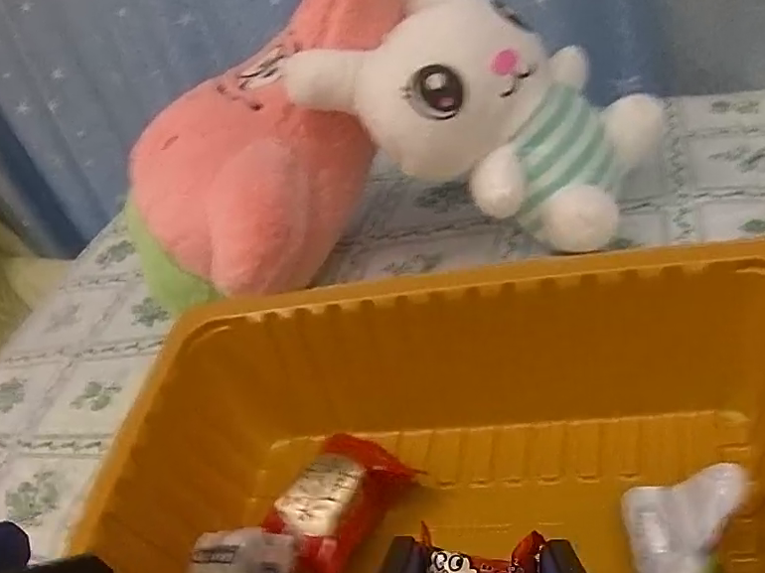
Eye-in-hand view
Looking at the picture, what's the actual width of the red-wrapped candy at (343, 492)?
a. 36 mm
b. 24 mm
a

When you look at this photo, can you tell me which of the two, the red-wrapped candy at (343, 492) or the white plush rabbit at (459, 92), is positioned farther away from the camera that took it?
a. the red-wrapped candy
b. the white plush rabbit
b

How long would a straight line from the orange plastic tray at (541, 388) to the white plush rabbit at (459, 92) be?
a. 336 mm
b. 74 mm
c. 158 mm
c

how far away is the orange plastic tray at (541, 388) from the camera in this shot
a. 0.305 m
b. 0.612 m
a

